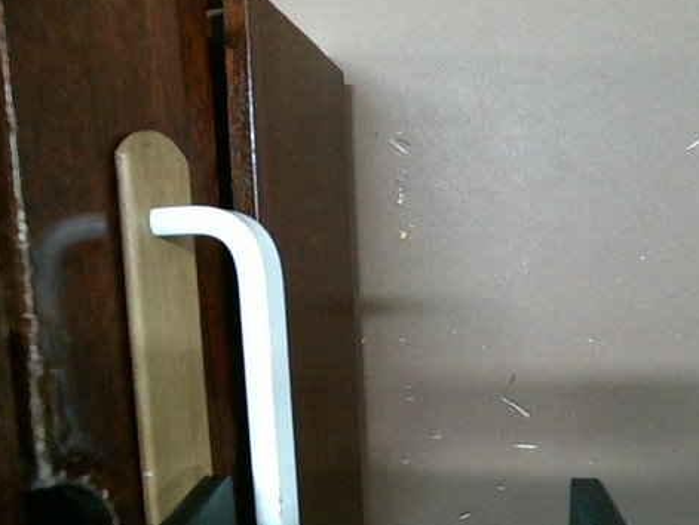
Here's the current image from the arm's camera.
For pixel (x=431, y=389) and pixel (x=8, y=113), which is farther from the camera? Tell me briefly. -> Pixel (x=431, y=389).
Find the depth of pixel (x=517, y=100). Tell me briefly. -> Estimated at 275 mm.
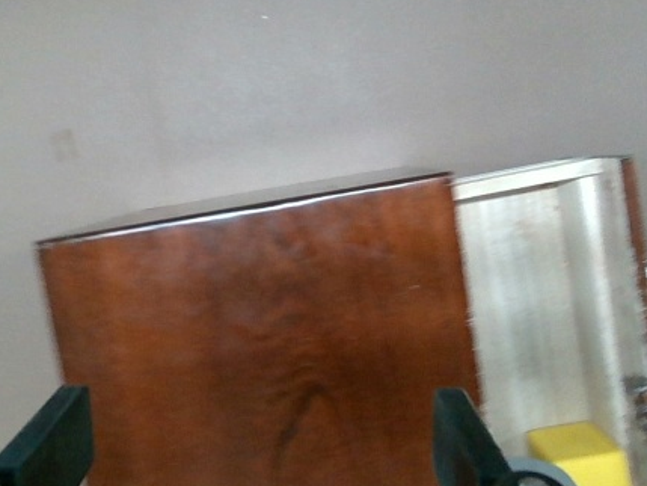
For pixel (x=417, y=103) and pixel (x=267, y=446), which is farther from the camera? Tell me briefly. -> Pixel (x=417, y=103).
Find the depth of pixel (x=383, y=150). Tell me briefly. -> Estimated at 550 mm.
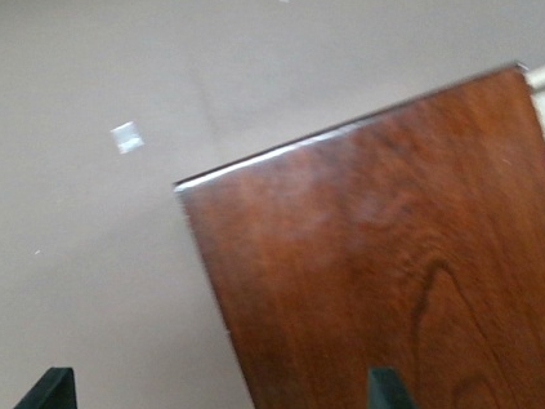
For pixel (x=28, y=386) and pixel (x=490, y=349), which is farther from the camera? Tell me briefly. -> Pixel (x=28, y=386).
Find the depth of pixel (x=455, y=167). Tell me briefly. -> Estimated at 364 mm.
